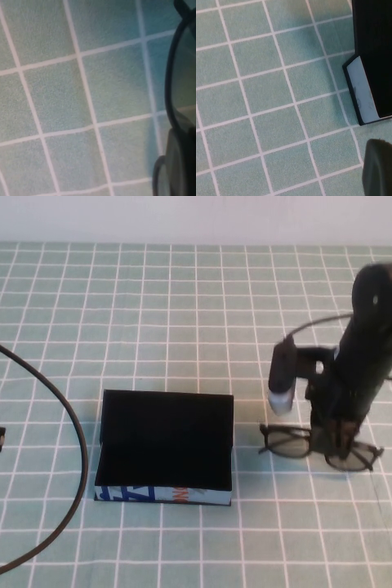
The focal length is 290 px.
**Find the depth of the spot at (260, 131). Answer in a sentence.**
From where the picture was taken, the spot at (260, 131) is about 28.5 centimetres away.

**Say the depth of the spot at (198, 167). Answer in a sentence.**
The image puts the spot at (198, 167) at a depth of 26.8 centimetres.

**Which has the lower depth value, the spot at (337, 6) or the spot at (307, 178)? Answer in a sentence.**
For the spot at (337, 6) versus the spot at (307, 178), closer to the camera is the spot at (307, 178).

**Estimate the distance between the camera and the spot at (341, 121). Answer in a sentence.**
The z-distance from the camera to the spot at (341, 121) is 30.1 centimetres.

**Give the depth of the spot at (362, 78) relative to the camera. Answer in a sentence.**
From the viewpoint of this photo, the spot at (362, 78) is 28.6 centimetres away.

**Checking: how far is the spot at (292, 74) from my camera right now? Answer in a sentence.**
The spot at (292, 74) is at a depth of 30.3 centimetres.

